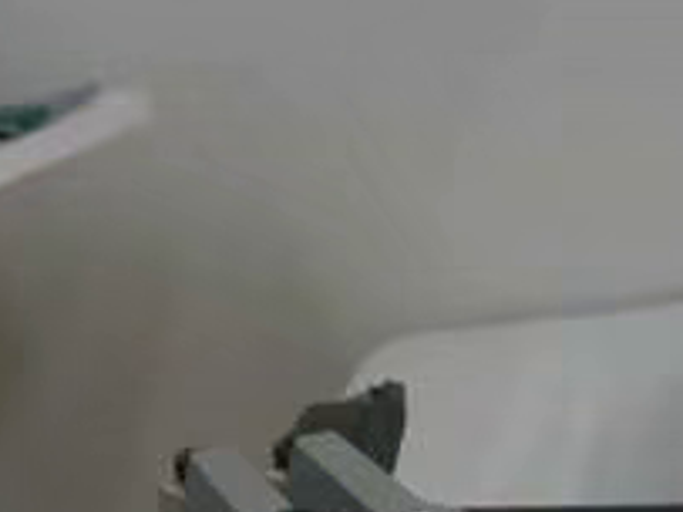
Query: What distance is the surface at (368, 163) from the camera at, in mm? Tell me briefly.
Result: The camera sees the surface at (368, 163) at a depth of 776 mm.
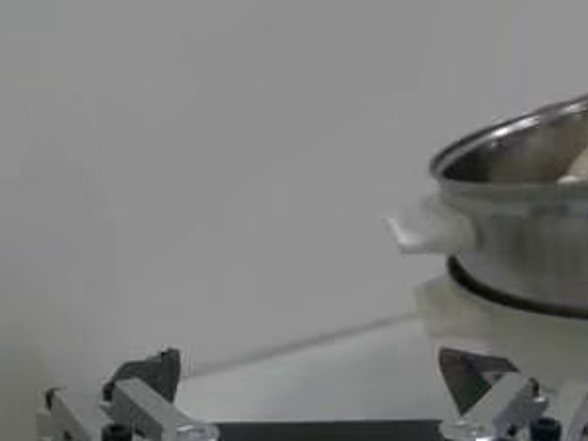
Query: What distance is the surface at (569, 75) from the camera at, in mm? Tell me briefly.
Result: The camera sees the surface at (569, 75) at a depth of 699 mm.
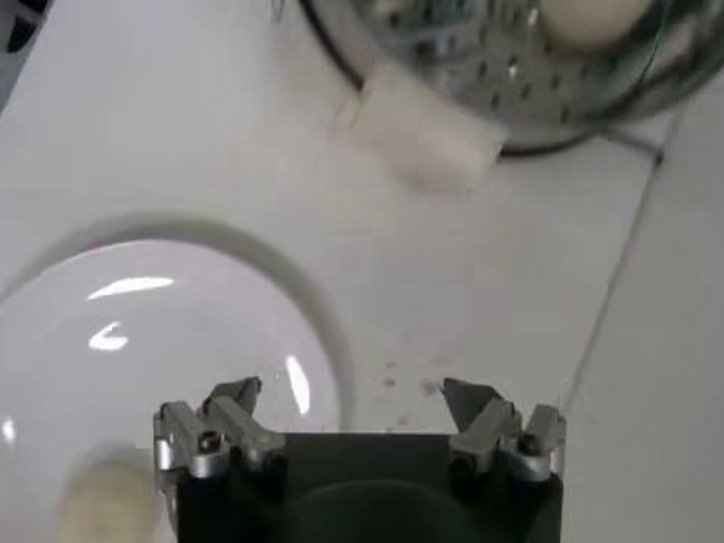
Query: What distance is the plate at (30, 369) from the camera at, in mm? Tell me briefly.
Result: The camera sees the plate at (30, 369) at a depth of 387 mm.
